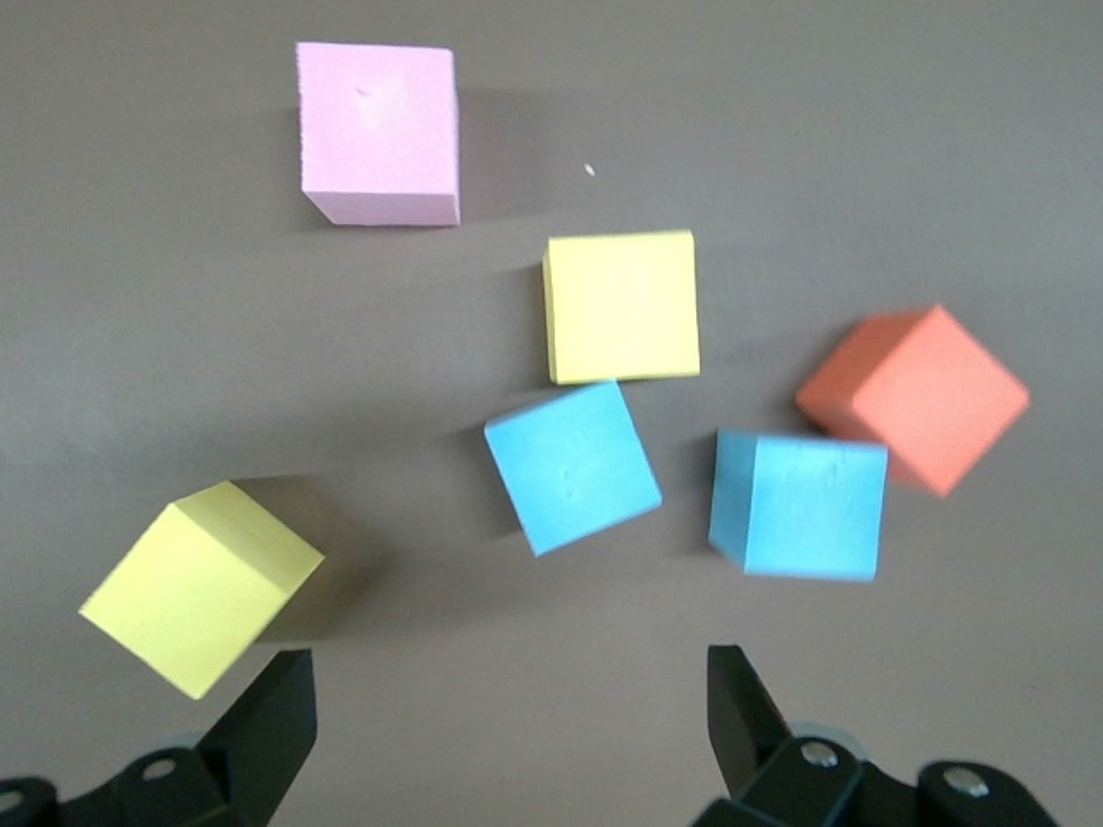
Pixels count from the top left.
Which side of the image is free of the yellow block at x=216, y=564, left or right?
Right.

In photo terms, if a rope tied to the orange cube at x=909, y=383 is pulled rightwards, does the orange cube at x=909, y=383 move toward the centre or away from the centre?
Away from the centre.

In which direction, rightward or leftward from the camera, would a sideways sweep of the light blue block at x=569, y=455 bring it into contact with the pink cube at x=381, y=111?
Leftward.

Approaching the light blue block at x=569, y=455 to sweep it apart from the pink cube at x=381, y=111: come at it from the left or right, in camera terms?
Left.

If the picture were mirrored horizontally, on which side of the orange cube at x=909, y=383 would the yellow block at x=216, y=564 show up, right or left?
Right.

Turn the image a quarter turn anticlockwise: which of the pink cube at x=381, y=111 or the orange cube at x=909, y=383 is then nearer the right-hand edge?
The orange cube.

